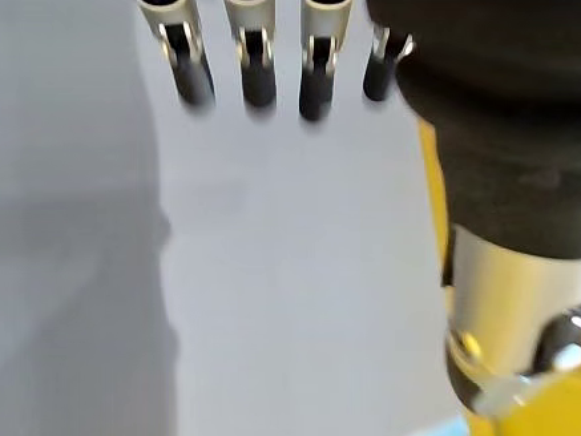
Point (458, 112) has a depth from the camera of 65 mm.
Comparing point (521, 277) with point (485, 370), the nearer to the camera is point (521, 277).
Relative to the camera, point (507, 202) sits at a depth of 77 mm.
